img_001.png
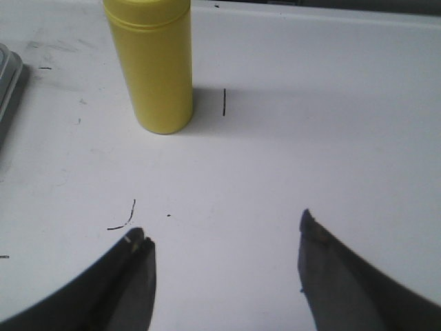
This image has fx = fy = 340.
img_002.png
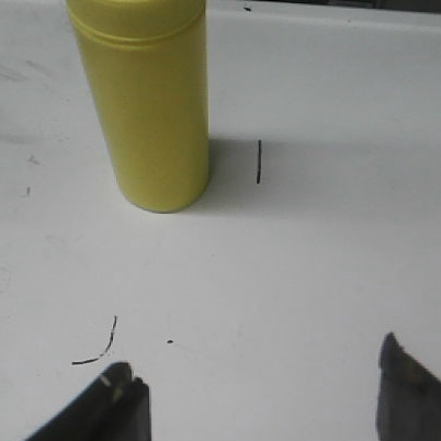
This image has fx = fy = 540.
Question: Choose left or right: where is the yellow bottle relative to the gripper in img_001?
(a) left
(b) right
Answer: (a) left

